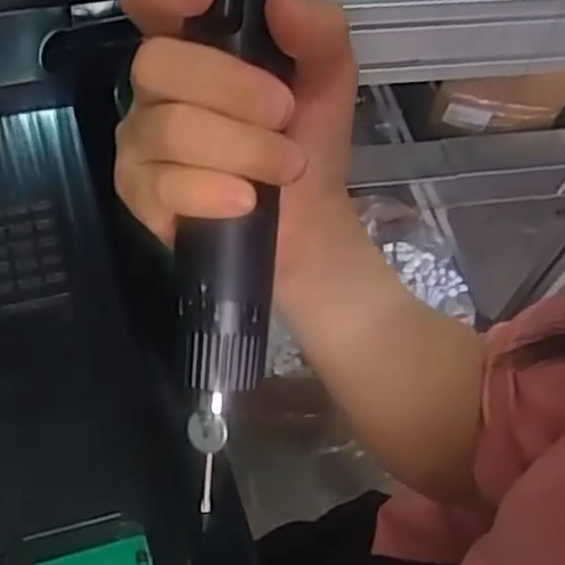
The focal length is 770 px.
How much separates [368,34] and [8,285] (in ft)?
1.115

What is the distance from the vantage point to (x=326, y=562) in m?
0.518

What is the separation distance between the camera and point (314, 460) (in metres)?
1.167

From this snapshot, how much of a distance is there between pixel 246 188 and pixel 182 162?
22 mm

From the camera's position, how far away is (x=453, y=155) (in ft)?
4.451

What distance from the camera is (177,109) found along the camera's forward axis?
0.237 meters

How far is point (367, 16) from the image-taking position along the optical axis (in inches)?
22.01

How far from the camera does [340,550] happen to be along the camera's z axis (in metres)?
0.529

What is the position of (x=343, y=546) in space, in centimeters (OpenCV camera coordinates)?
(3.7, 17.0, 53.3)

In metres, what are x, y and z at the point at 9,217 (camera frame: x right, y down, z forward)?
(-0.145, -0.035, 0.395)

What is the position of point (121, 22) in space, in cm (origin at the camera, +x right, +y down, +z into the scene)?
(-10.2, -16.5, 46.6)

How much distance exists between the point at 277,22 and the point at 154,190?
2.61 inches

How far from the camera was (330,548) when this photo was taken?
533mm

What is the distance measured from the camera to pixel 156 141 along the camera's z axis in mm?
244

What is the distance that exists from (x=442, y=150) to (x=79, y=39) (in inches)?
38.38

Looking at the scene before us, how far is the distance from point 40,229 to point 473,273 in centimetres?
118.9

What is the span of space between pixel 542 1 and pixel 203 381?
477 mm

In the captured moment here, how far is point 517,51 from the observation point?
631 millimetres
